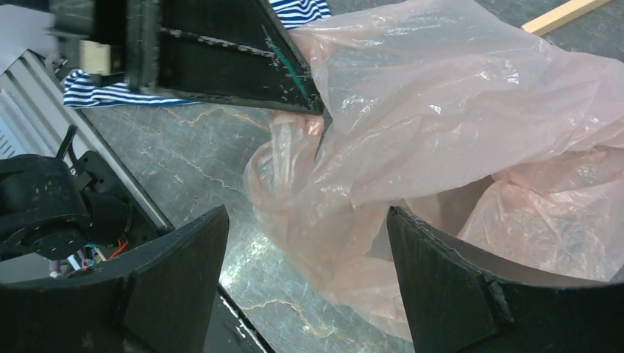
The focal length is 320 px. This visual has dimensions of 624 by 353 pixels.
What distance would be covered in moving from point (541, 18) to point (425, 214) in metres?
0.242

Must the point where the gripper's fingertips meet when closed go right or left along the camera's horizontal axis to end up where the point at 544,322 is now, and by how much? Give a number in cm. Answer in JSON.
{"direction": "right", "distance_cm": 4.0}

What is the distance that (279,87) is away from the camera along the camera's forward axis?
0.147 metres

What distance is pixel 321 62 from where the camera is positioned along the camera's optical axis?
6.08 inches

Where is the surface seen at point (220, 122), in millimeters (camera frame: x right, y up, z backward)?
(-113, 69, -399)

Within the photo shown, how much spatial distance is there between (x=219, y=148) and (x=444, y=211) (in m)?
0.264

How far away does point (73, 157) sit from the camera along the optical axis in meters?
0.414

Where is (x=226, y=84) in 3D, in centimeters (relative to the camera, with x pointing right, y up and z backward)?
(-3.6, 3.9, -13.4)

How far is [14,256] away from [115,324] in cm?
29.9

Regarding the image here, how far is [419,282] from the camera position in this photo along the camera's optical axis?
10.7cm

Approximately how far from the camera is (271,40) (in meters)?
0.140

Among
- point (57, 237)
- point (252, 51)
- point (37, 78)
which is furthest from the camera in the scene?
point (37, 78)

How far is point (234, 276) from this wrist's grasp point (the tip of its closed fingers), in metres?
0.248

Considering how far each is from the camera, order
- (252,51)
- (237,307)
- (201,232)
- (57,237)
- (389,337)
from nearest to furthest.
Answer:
(201,232), (252,51), (57,237), (389,337), (237,307)

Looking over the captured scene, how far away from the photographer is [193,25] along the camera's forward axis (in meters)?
0.121

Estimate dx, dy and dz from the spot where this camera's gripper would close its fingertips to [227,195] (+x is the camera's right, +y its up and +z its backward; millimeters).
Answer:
(-97, -4, -231)

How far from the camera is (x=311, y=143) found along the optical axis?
16.2 centimetres

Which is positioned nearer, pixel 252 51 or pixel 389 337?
pixel 252 51

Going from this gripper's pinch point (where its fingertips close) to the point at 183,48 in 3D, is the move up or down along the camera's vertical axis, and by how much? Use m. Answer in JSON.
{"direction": "up", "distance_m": 0.066}

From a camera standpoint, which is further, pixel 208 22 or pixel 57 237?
pixel 57 237

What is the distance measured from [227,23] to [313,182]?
0.080 metres

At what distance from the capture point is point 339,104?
0.510 ft

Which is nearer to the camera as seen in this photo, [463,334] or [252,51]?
[463,334]

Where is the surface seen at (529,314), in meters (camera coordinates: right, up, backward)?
(0.037, -0.023, -0.053)

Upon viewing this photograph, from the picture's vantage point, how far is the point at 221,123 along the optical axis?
39.8 centimetres

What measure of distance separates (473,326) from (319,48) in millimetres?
131

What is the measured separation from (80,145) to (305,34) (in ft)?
1.367
